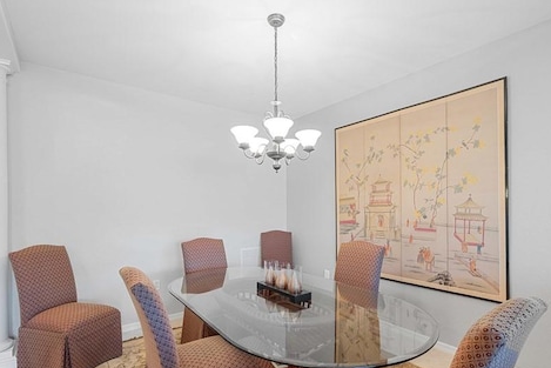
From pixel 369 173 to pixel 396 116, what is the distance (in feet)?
2.13

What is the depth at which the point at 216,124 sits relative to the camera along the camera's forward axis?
414cm

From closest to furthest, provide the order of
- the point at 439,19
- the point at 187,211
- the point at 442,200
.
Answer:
the point at 439,19 < the point at 442,200 < the point at 187,211

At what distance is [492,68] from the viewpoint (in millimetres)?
2571

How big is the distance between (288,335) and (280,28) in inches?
82.9

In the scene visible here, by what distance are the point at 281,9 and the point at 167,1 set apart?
2.41 feet

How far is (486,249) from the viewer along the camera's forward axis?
2463 millimetres

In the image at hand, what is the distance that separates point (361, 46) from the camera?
2.66 metres

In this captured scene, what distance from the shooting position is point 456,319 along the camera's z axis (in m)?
2.63

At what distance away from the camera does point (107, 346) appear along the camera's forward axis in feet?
8.35

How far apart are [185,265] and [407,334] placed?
2247 mm

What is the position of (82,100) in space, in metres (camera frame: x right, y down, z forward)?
(-1.91, -0.81, 3.25)

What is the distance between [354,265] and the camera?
2671mm

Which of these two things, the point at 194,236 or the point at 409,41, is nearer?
the point at 409,41

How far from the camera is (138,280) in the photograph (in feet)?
4.71

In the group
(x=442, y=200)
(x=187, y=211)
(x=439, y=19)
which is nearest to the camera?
(x=439, y=19)

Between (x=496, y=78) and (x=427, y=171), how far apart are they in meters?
0.89

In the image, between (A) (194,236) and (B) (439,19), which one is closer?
(B) (439,19)

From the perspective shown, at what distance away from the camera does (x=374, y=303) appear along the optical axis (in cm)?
211

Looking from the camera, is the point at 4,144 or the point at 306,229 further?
the point at 306,229

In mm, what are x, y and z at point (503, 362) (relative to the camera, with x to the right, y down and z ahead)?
(769, 603, 982)

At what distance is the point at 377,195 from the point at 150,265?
8.64ft

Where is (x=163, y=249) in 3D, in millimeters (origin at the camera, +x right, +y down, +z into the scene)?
(-1274, 769, 3577)
